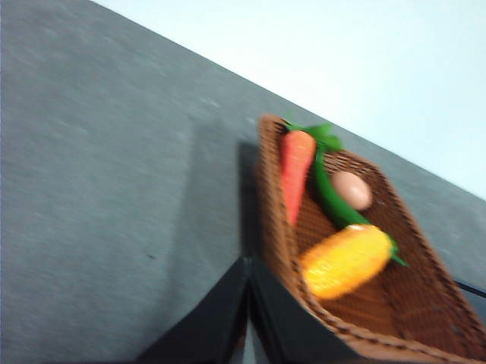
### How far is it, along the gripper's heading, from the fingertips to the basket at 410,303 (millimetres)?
Around 163 millimetres forward.

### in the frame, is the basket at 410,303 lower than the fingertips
Yes.

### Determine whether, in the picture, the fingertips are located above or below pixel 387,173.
The fingertips appear below pixel 387,173 in the picture.

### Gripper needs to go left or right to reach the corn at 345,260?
Should be right.

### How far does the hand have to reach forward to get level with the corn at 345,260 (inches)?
Approx. 5.4 inches.

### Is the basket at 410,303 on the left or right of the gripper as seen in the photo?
Should be right.

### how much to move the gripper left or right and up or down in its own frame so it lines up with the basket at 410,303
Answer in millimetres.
Go 152 millimetres right and 152 millimetres down.

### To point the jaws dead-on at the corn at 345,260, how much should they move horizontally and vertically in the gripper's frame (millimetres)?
The gripper should go 78 millimetres right and 87 millimetres down.

